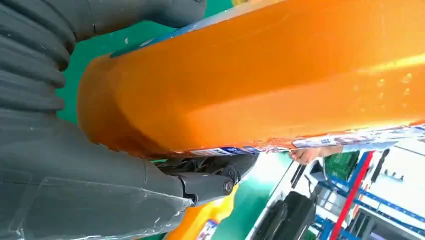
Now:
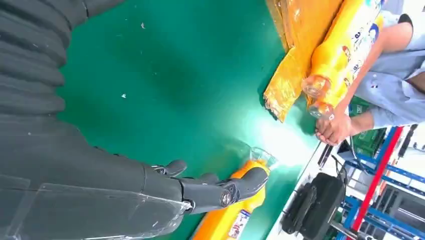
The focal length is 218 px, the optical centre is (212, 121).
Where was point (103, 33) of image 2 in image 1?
[88, 44]
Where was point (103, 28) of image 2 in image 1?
[88, 40]
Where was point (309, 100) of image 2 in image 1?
hidden
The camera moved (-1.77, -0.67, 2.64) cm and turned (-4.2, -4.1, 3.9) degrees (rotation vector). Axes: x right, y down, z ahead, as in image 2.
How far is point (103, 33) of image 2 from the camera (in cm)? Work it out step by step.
Match in image 1: (88, 44)
Lens distortion: small
Corrected for the turn = (88, 44) rotated by (4.2, 4.1, -3.9) degrees = (100, 37)
Parallax in y = 37 - 33 = 4 px, too small to triangulate
Depth by eye ≈ 20.3 cm
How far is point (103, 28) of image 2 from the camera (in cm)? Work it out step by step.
Match in image 1: (88, 40)
Lens distortion: small
Corrected for the turn = (88, 40) rotated by (4.2, 4.1, -3.9) degrees = (99, 33)
Parallax in y = 33 - 28 = 5 px, too small to triangulate
Depth by eye ≈ 20.2 cm
